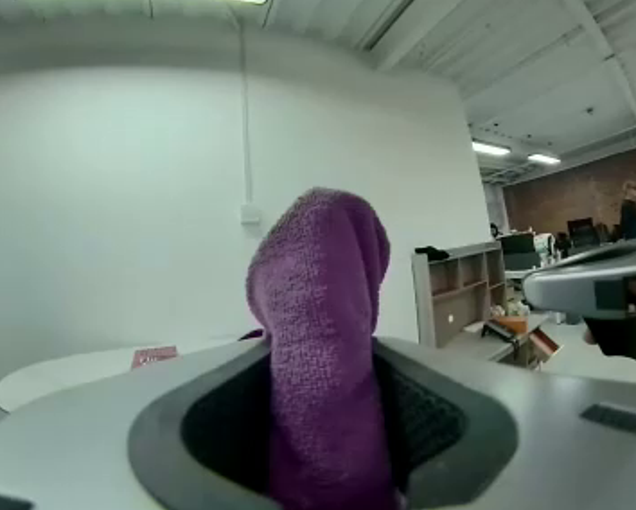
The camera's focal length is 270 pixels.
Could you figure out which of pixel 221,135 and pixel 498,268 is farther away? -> pixel 498,268
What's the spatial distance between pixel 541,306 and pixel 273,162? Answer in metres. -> 1.31
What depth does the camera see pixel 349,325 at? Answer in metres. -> 0.09
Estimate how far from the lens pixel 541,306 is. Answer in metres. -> 0.17
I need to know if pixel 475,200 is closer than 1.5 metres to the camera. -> nope
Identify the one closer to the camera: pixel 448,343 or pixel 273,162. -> pixel 273,162
